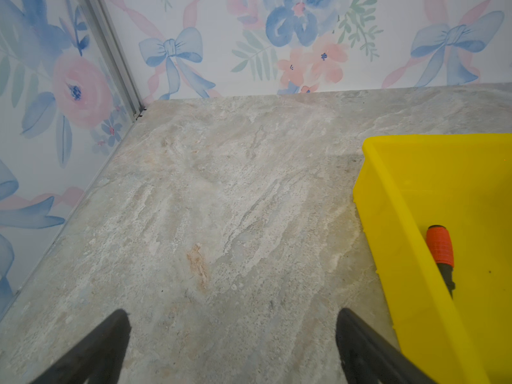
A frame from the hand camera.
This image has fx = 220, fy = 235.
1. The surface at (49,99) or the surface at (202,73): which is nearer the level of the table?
the surface at (202,73)
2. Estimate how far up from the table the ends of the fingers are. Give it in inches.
approximately 4.8 inches
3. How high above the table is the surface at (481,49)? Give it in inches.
approximately 1.8 inches
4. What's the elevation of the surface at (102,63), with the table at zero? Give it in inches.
approximately 3.7 inches
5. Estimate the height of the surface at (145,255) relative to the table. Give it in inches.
approximately 0.0 inches
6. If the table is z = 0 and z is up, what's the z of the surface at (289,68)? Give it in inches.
approximately 1.6 inches
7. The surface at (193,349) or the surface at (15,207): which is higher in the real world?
the surface at (15,207)
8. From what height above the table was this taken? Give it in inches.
approximately 8.9 inches
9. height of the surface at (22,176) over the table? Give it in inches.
approximately 1.9 inches
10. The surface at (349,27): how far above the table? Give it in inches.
approximately 4.0 inches
